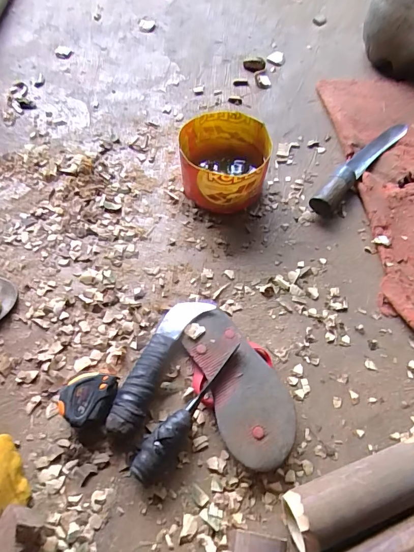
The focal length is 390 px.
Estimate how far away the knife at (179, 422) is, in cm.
49.5
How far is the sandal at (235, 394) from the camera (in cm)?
51.3
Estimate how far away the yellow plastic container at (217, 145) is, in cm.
68.5
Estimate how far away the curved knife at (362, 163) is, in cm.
71.0
